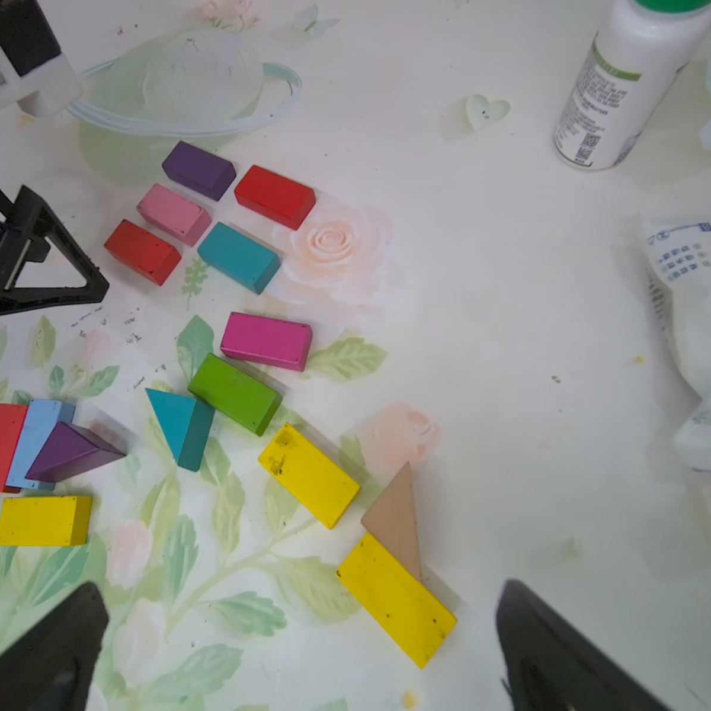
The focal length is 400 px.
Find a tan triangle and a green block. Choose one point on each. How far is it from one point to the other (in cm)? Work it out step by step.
Tan triangle: at (390, 519), depth ≈ 21.1 cm
Green block: at (247, 401), depth ≈ 26.4 cm
Offset in the image plane ≈ 9.9 cm
Depth offset = 26.4 - 21.1 = 5.3 cm
Distance = √(offset in the image plane² + depth offset²) = √(9.9² + 5.3²) = 11.2 cm
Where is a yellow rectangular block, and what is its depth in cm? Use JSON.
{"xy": [38, 519], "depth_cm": 26.8}
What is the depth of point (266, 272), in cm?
29.8
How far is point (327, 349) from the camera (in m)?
0.279
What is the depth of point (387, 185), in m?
0.311
